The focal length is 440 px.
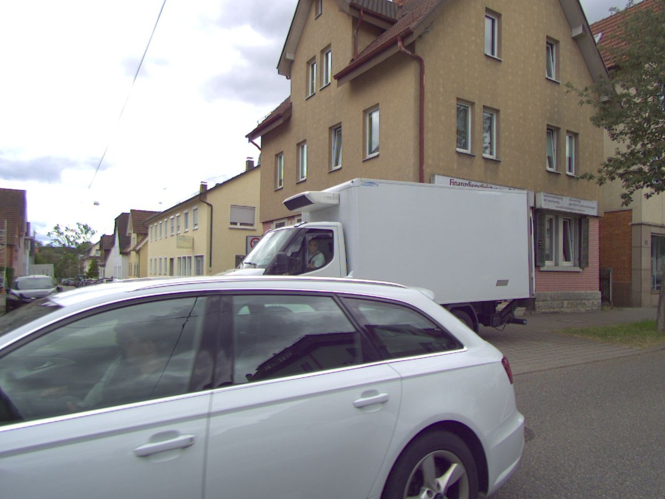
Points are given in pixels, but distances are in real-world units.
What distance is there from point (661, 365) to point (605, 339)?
7.59 ft

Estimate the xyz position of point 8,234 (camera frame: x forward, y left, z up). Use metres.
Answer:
(45.66, 35.04, 1.63)

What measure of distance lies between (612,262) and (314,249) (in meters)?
17.1

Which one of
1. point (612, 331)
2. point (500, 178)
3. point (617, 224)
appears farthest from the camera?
point (617, 224)

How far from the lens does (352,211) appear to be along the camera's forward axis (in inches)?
291

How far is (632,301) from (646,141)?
34.1 feet

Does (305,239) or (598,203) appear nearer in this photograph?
(305,239)

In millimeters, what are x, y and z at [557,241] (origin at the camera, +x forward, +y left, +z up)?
(15688, -7774, 270)

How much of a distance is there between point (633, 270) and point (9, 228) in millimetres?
54980

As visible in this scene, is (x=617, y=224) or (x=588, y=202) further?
(x=617, y=224)

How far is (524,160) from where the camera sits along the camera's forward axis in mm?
14700

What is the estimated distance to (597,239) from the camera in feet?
65.8

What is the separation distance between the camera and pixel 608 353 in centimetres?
834

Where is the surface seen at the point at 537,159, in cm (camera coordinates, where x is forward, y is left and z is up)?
(1510, -682, 287)

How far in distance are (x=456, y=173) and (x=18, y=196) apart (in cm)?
6941

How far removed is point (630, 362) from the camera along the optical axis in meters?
7.54

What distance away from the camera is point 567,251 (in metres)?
16.4

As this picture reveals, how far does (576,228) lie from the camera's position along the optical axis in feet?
53.5

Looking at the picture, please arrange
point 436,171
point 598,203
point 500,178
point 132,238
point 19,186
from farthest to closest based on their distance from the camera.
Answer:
1. point 19,186
2. point 132,238
3. point 598,203
4. point 500,178
5. point 436,171

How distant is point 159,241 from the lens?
3834 cm

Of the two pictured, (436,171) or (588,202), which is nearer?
(436,171)

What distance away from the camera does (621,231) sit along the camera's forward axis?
1929cm

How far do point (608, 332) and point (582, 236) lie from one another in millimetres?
6763
